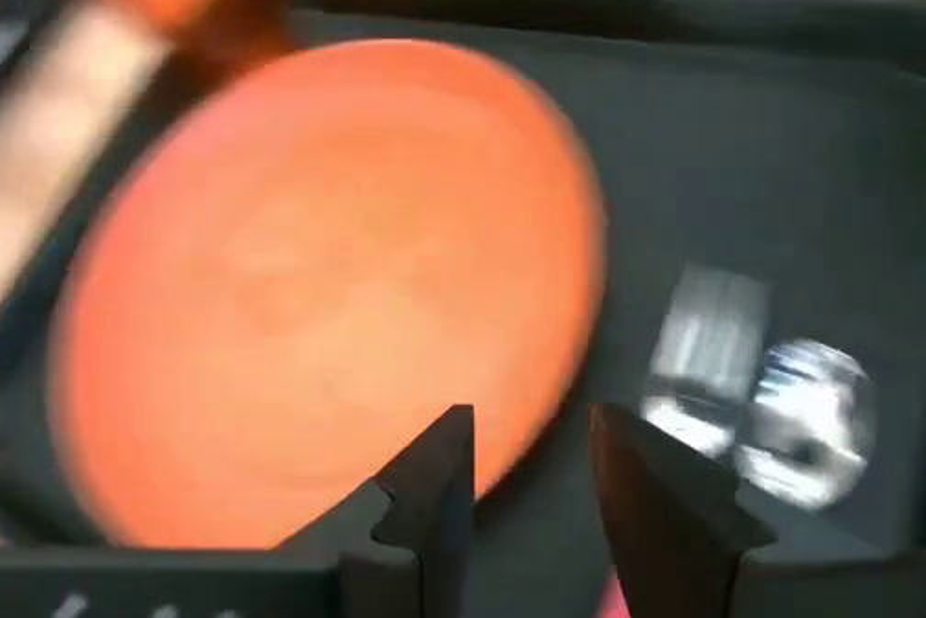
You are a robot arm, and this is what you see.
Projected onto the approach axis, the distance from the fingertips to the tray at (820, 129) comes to 0.150 metres.
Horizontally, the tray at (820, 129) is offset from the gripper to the right.
